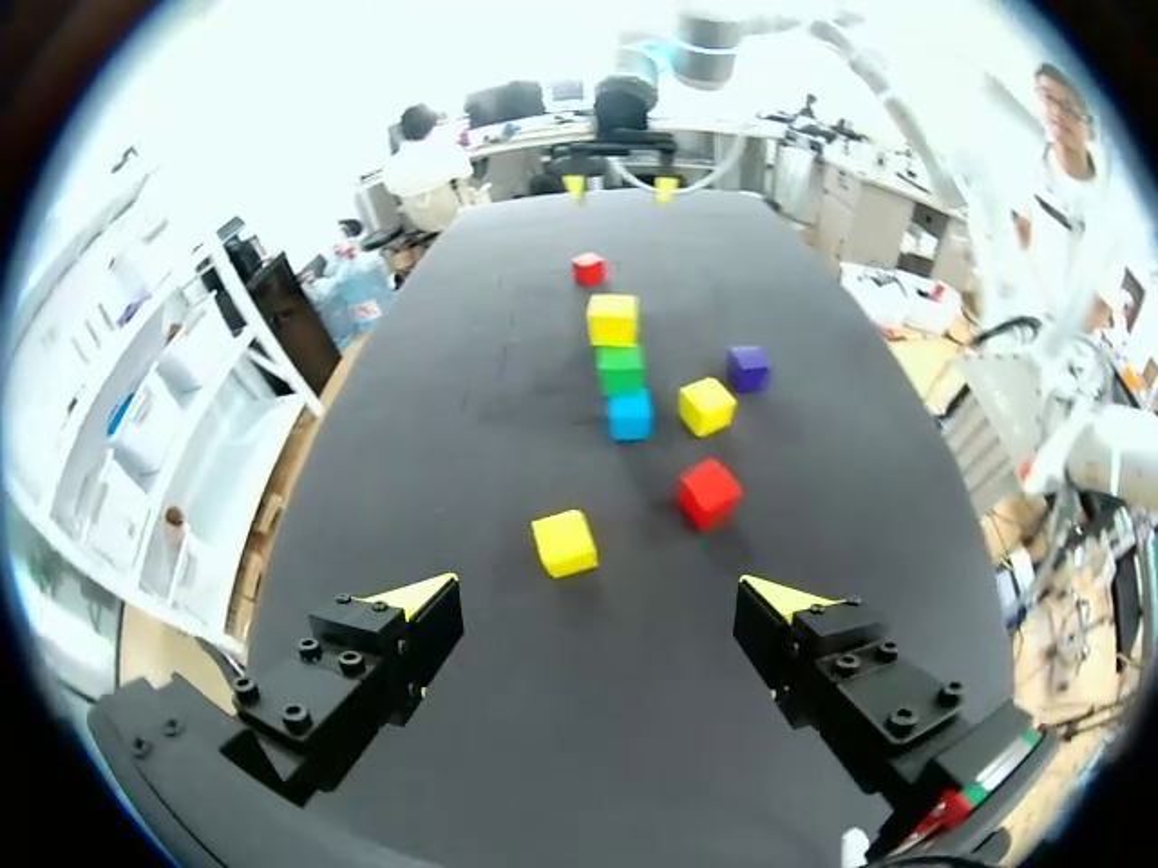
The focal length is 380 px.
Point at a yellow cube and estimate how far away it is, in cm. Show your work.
Pixel: (565, 545)
Edge pixels: (538, 552), (592, 537)
Size in the image = sqrt((592 - 538)**2 + (552 - 537)**2) = 56 px
True size ~ 3.4 cm
Distance = focal length * true size / size in the image = 380 * 3.4 / 56 = 23.1 cm
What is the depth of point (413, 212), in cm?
168.3
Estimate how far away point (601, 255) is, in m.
0.508
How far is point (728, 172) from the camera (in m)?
2.262
